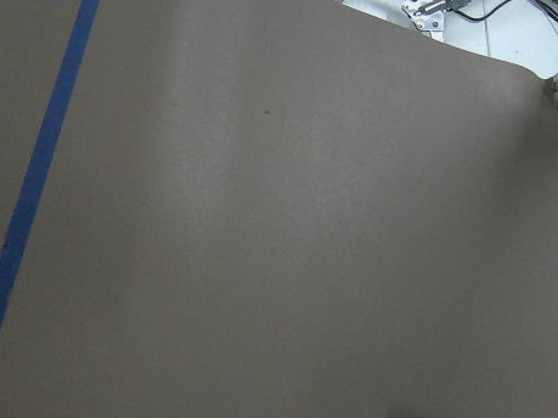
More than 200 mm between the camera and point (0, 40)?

Yes.

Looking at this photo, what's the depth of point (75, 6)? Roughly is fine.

Point (75, 6) sits about 341 mm away.

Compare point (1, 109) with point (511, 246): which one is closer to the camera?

Point (1, 109), by the look of it.

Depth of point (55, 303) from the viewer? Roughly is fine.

272 mm from the camera.

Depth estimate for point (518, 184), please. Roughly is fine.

Roughly 423 mm from the viewpoint.

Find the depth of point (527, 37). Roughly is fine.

It's about 682 mm away.

